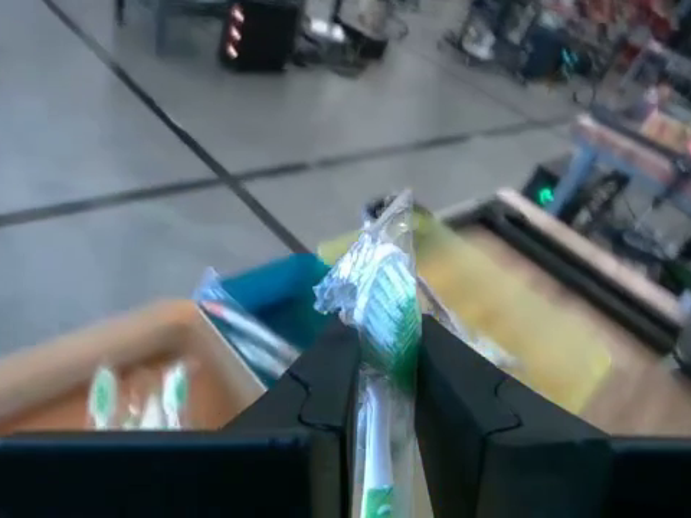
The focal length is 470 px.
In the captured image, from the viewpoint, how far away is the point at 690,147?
158.0 centimetres

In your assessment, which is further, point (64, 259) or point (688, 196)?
point (64, 259)

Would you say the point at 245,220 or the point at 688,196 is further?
the point at 245,220

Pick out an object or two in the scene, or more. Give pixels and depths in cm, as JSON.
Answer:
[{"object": "wrapped toothbrush", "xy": [377, 289], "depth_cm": 10.0}]

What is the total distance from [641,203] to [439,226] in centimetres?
260.7

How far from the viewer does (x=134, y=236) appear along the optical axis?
1788mm

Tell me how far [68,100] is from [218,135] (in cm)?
79.9

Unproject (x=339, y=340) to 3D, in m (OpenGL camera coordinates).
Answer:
(-0.001, -0.016, -0.090)

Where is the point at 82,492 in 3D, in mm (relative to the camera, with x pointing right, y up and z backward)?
(-20, -18, -35)

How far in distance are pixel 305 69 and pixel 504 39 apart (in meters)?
2.645

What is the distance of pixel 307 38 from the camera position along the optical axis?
14.044 feet

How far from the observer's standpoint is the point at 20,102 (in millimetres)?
2313

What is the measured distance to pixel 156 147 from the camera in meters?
2.352

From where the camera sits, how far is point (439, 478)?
7.9cm

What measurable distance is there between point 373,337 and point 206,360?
280mm

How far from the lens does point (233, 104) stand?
3.059m

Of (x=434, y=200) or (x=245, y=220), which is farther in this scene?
(x=434, y=200)

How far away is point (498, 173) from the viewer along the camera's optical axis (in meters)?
3.420
